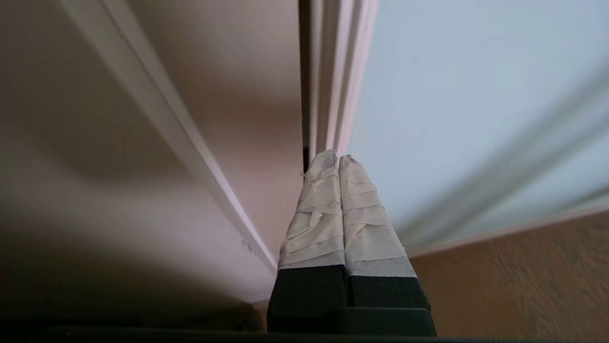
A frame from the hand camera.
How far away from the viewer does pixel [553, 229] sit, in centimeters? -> 87.5 cm
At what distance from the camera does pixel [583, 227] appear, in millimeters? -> 873 mm
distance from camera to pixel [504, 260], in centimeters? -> 83.7 cm
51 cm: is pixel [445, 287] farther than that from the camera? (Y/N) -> Y
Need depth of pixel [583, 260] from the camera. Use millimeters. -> 835 mm
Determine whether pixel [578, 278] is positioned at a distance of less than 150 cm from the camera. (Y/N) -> Y
